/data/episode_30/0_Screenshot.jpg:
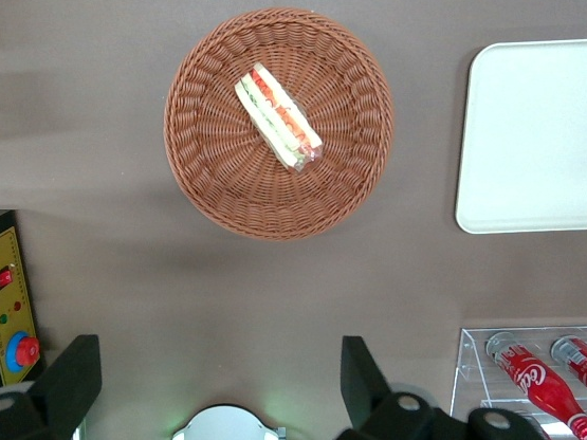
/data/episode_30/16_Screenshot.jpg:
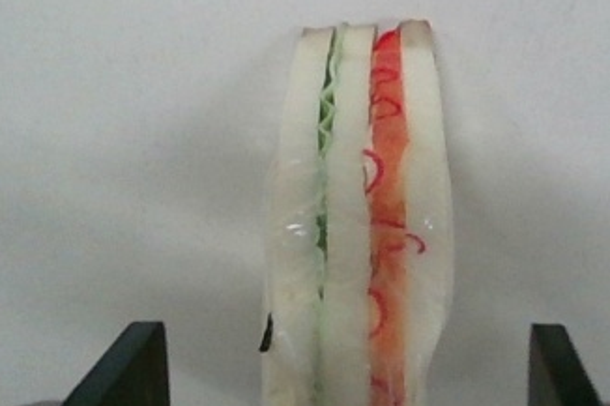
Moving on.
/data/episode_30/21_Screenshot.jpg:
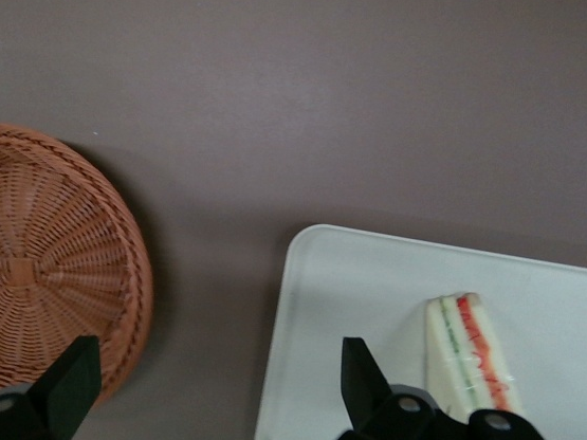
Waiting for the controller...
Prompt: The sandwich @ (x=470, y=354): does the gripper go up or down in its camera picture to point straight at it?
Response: Needs to go down.

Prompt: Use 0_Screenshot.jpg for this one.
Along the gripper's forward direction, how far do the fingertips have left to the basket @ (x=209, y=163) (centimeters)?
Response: 43.0 centimeters more.

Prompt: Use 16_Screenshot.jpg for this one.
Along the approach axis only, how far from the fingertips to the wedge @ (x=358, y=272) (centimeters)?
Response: Looks like 3.4 centimeters.

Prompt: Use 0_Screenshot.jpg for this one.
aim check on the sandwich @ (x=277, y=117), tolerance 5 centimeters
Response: No

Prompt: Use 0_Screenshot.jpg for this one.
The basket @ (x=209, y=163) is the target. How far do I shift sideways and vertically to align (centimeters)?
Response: Move the gripper 4.8 centimeters left and 4.9 centimeters up.

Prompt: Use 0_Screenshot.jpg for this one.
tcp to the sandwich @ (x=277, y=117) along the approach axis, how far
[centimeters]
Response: Something like 33.9 centimeters.

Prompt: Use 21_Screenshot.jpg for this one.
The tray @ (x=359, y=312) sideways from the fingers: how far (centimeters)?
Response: Best guess: 11.7 centimeters right.

